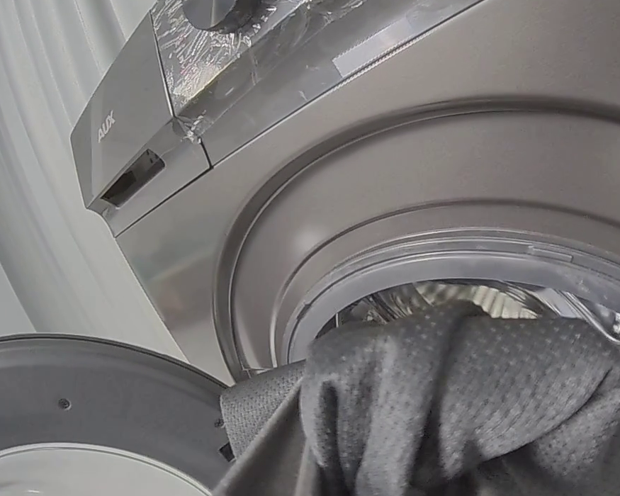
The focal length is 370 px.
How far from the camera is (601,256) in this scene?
14.6cm

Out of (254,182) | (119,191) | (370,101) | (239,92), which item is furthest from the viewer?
(119,191)

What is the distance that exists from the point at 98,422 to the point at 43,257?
7.610 ft

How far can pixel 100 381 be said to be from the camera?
28.2 centimetres

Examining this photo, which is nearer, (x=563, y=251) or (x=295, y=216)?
(x=563, y=251)

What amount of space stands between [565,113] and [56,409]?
392 millimetres

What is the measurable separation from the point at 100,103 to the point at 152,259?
155 mm

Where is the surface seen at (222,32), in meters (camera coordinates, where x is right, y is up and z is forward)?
(-0.051, 0.116, 0.177)

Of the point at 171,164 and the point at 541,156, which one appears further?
the point at 171,164

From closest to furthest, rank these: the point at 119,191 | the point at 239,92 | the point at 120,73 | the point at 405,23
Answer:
the point at 405,23 → the point at 239,92 → the point at 120,73 → the point at 119,191

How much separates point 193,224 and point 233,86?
0.407ft

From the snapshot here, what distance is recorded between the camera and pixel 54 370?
10.50 inches

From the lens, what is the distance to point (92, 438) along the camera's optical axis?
0.276 metres

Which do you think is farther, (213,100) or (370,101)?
(213,100)

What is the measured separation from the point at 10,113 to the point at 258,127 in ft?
7.463

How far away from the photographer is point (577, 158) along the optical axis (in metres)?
0.131

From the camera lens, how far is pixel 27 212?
1.964 meters

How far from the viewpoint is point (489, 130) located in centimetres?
14.5

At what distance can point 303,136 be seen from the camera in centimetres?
19.1

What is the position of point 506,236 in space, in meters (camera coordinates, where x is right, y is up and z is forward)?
(0.097, 0.003, 0.167)

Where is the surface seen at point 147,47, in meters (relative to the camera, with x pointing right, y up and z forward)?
(-0.122, 0.140, 0.231)

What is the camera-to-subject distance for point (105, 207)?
1.187 ft

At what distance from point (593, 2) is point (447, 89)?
0.070 metres
